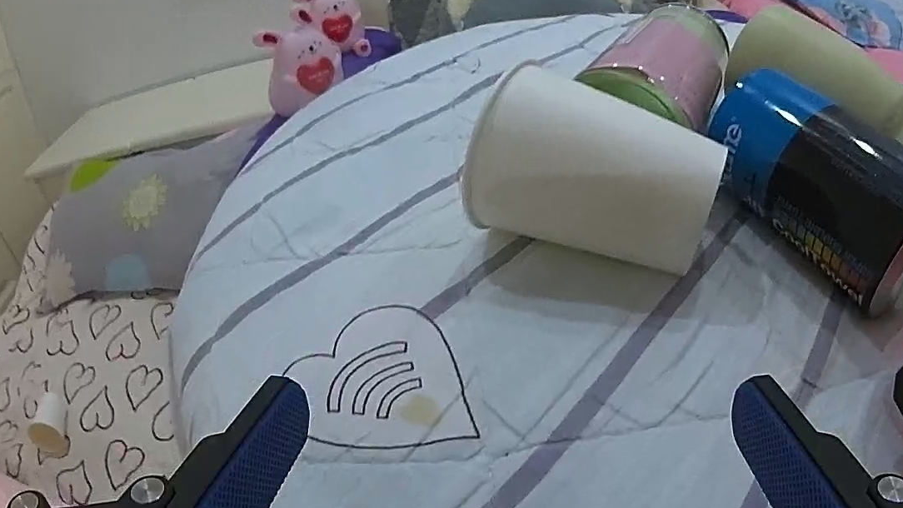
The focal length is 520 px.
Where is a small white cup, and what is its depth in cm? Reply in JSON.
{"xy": [562, 163], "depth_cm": 17.6}
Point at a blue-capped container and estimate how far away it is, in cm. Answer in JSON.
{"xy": [854, 201], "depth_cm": 16.0}
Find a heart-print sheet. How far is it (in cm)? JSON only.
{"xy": [104, 355], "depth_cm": 68.4}
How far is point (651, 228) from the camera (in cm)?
17.2
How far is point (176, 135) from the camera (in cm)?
95.6
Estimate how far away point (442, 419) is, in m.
0.15
